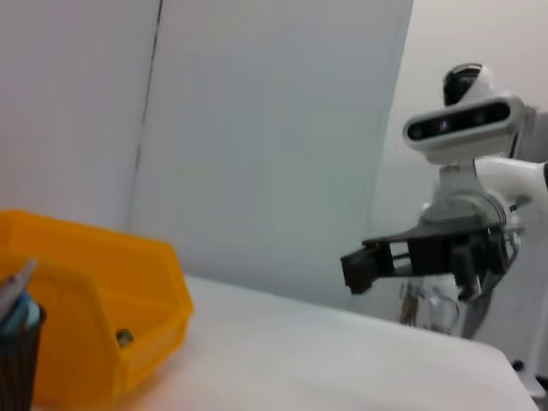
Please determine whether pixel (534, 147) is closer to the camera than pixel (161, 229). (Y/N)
N

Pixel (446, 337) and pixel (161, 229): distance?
Roughly 49.0 centimetres

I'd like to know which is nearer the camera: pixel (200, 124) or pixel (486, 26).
Pixel (200, 124)

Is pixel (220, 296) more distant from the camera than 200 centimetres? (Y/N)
N

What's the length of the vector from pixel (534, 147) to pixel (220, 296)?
Roughly 155.5 centimetres

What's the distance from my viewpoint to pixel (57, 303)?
Roughly 39.7 centimetres

